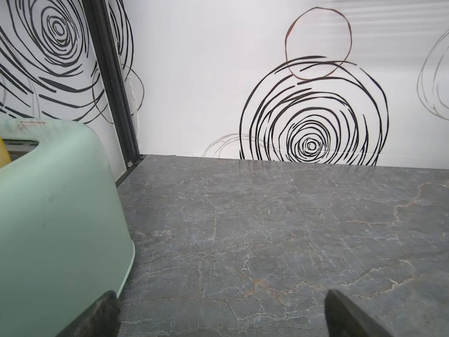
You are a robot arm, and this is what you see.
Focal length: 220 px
| the mint toaster located at (x=11, y=248) separation from fingertips (centimeters) | 12 |
